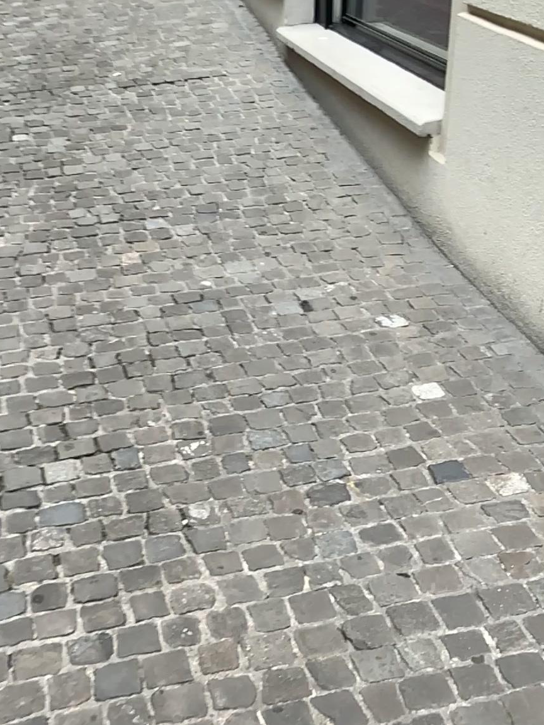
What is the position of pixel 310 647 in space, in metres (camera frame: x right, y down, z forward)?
(0.08, 0.60, 2.09)

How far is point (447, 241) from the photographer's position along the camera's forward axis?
3.97 metres

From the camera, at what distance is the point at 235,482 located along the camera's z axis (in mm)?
2628

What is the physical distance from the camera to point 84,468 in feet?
8.86

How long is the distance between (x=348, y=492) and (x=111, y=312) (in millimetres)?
1342

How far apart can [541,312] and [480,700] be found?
157 centimetres

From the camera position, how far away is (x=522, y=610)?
7.11 ft

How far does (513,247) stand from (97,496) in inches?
64.5

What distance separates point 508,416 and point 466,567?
71 cm

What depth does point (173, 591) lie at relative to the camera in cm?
225

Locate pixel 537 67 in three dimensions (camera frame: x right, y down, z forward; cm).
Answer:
(80, -89, 313)

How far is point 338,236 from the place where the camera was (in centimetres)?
415

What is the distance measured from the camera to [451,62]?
12.1 ft

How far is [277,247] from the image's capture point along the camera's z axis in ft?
13.3

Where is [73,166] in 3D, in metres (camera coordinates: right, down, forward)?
(-0.94, -0.93, 4.83)

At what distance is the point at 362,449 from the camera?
2752 mm
